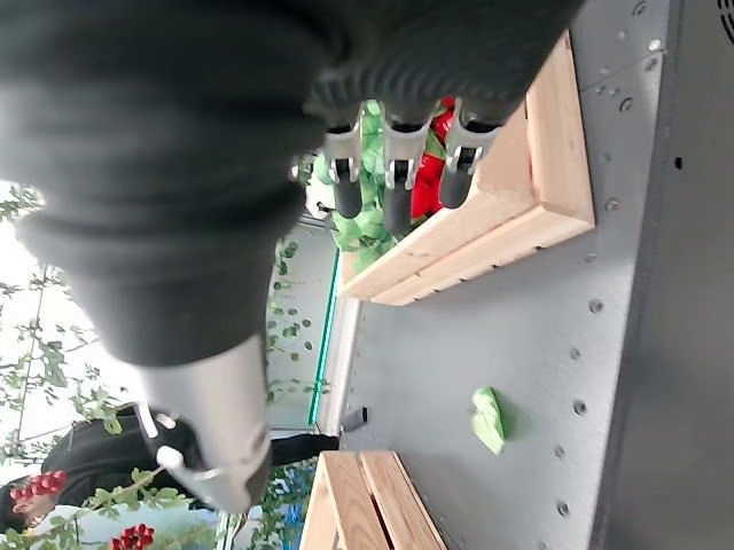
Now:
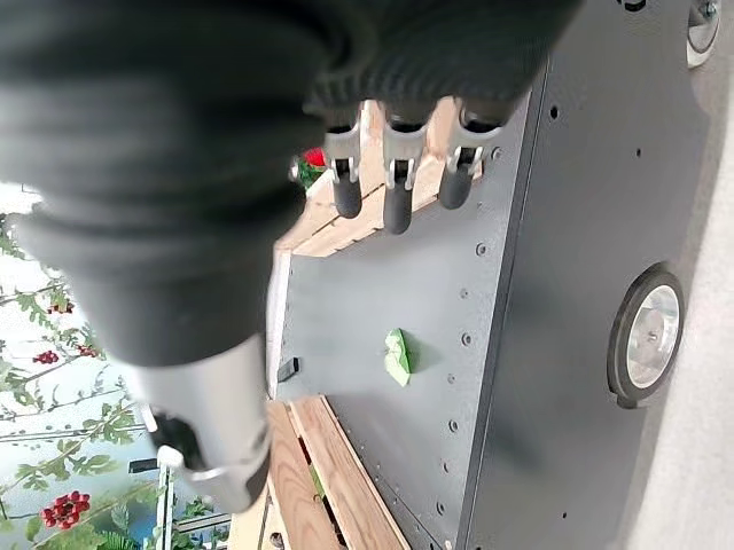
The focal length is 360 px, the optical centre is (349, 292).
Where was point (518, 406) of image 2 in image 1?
[646, 493]
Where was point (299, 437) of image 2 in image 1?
[372, 495]
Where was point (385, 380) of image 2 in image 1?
[473, 445]
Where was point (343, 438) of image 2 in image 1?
[419, 504]
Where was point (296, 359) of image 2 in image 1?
[365, 409]
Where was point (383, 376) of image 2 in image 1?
[470, 439]
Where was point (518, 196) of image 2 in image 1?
[644, 250]
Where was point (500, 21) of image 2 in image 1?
on the gripper
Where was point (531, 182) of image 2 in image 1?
[657, 235]
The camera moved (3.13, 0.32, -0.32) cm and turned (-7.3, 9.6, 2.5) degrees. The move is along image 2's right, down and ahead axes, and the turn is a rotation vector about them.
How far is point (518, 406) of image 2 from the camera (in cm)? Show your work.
In image 1: (646, 493)
Lens distortion: small
Corrected for the turn = (646, 493) rotated by (7.3, -9.6, -2.5) degrees = (550, 409)
Shift in x = 550 - 518 = 32 px
Pixels from centre = 550 - 349 = 201 px
Depth = (focal length · move right - pixels from centre · move ahead) / shift = (360 · 3.13 - 201 · (-0.32)) / 32 = (1126.8 - (-64.32)) / 32 = 1191.12 / 32 = 37.2 cm
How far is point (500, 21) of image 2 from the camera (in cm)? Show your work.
In image 1: it moves with the camera, so can't triangulate
Depth by eye ≈ 6.3 cm
